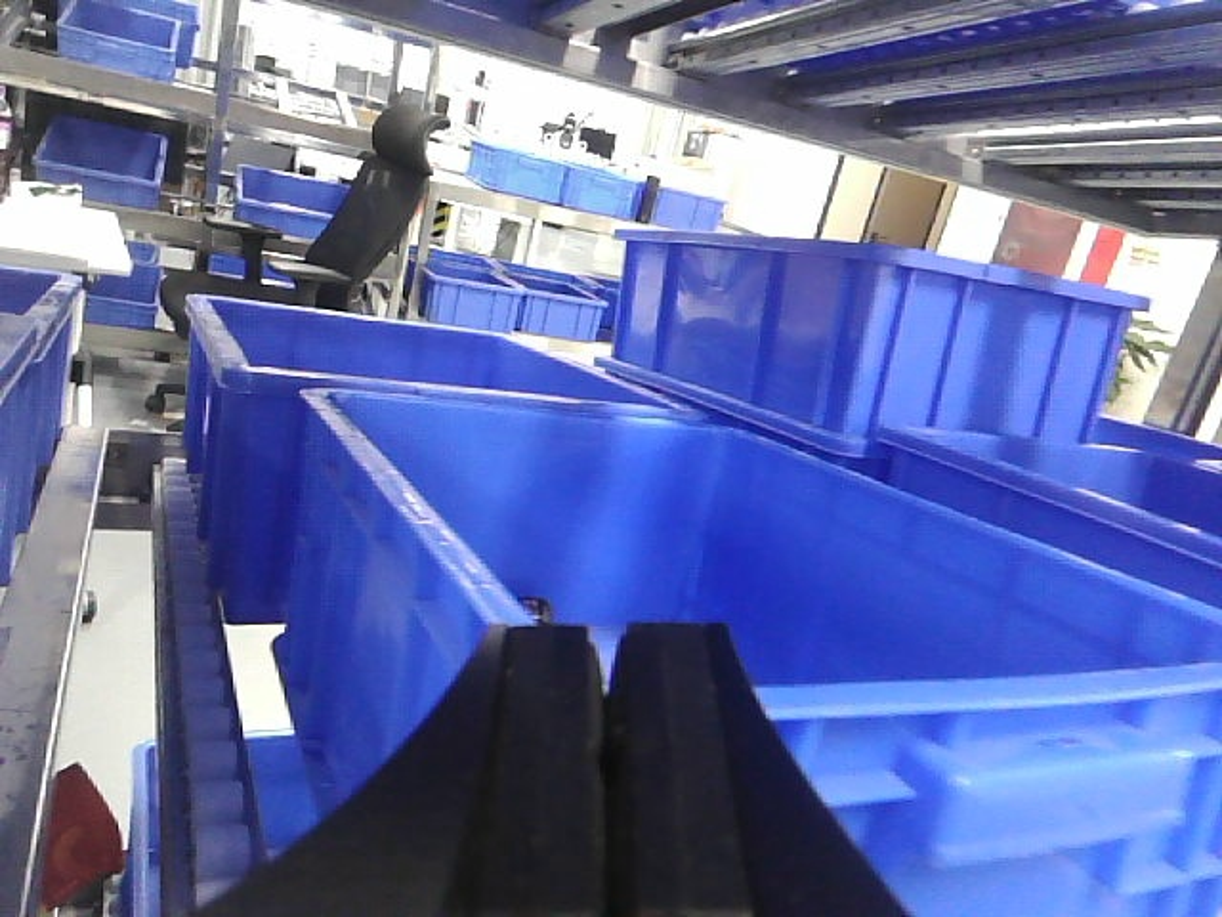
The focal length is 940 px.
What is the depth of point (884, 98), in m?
0.99
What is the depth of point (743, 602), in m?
0.65
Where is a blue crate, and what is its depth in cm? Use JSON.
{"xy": [256, 501], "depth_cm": 57.8}
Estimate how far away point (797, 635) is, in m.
0.60
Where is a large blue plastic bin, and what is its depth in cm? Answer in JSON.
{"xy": [821, 344], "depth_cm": 79.4}
